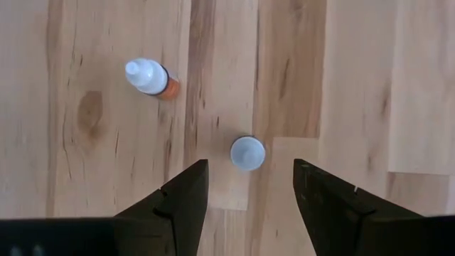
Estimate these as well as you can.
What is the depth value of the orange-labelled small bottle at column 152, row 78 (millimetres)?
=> 114
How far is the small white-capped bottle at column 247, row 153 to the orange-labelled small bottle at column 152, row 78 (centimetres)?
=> 6
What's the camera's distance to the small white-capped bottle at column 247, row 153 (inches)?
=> 4
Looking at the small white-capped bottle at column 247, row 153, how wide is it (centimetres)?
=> 2
